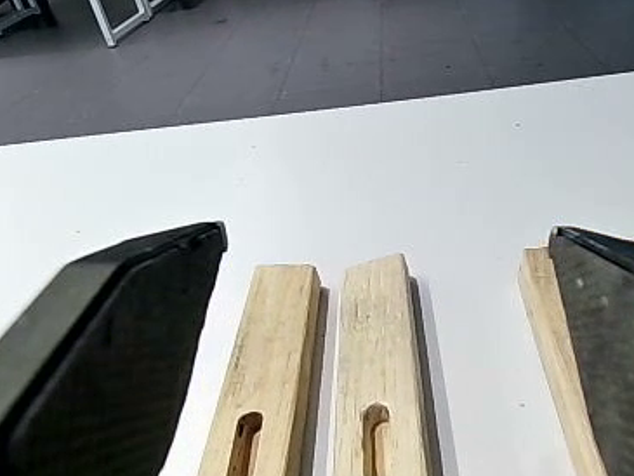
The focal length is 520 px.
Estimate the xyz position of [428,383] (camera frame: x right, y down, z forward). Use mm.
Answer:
(52, 68, 242)

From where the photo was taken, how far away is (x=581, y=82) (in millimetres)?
438

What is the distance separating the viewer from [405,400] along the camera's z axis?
21.3 centimetres

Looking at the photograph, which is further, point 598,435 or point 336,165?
point 336,165

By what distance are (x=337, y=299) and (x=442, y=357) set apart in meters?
0.07

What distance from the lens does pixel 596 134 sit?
371 millimetres

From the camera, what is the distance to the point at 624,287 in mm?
66

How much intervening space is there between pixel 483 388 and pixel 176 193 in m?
0.28

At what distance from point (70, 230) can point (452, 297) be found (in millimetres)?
284

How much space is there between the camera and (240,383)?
0.24 metres

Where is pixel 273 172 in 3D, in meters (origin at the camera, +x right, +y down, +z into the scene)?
(-0.033, -0.051, 0.420)

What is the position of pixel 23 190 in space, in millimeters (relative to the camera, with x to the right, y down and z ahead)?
(-235, -40, 474)

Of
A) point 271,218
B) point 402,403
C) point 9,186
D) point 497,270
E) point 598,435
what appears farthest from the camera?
point 9,186

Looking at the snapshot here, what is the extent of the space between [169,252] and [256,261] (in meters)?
0.26

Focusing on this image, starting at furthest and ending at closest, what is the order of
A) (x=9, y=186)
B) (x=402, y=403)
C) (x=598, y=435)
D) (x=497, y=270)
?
(x=9, y=186), (x=497, y=270), (x=402, y=403), (x=598, y=435)

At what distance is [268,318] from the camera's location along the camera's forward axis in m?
0.27

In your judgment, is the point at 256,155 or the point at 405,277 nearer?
the point at 405,277

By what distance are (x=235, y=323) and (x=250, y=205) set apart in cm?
11.3

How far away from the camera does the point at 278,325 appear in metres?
0.26

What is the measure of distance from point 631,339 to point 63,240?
0.40 m

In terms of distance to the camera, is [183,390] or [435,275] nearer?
[183,390]

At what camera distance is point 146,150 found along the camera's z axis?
49.1 centimetres

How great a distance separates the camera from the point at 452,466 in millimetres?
210
